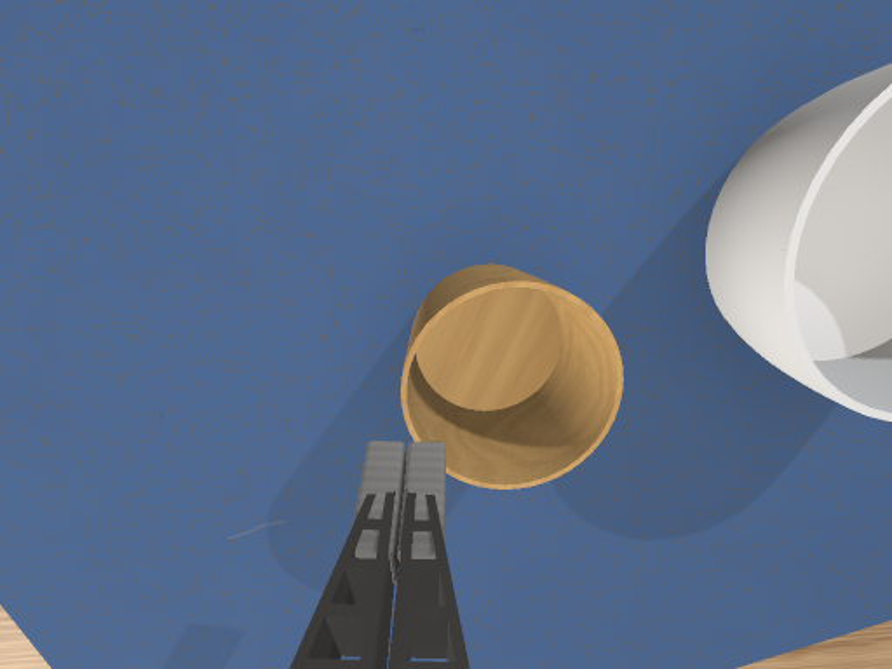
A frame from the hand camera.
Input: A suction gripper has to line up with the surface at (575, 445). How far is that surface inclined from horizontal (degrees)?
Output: 87
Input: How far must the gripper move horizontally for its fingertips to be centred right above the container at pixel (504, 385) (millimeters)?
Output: 31
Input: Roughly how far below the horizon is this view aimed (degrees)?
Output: 73
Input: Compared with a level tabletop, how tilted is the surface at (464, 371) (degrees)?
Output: 0
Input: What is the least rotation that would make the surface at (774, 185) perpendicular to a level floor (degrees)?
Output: 3
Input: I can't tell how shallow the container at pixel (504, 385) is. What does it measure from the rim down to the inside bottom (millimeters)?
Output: 47
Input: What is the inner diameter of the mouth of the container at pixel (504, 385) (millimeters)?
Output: 61
